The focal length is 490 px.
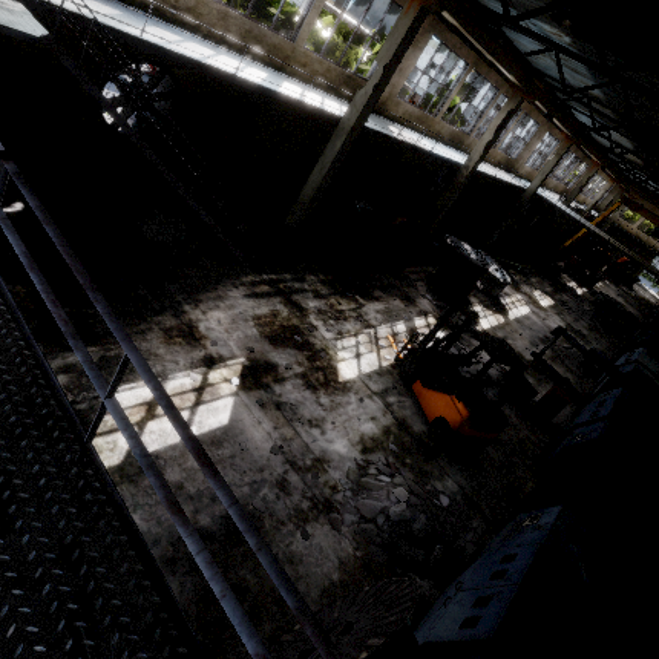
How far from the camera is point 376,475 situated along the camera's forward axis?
9043mm

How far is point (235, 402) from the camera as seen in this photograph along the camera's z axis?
8900 mm

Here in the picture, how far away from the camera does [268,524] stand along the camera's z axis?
7446 mm

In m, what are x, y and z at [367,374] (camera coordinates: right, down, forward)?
(0.91, 1.03, 11.71)

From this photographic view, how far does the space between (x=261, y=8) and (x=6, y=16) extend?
26.1 metres

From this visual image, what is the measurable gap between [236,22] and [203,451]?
13475mm

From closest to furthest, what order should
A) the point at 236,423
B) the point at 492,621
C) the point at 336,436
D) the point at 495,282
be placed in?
the point at 492,621 → the point at 236,423 → the point at 336,436 → the point at 495,282

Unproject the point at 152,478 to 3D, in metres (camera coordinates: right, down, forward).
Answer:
(-0.62, 0.52, 1.85)

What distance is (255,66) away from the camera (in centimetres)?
1253

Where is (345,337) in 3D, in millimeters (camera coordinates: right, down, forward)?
(436, 184, 12493)

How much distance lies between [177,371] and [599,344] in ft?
76.7

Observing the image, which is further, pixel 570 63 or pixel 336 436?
pixel 570 63

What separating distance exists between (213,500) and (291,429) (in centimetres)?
213

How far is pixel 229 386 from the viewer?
29.9 ft

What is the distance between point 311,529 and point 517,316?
54.2 ft

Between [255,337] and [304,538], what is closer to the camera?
[304,538]

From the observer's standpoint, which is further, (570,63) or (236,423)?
(570,63)

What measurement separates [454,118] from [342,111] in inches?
1772

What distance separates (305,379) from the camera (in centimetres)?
1040

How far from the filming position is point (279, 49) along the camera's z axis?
13.5m

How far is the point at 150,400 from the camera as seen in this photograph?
800cm

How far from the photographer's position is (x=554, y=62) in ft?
65.3

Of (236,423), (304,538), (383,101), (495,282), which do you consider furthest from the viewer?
(495,282)
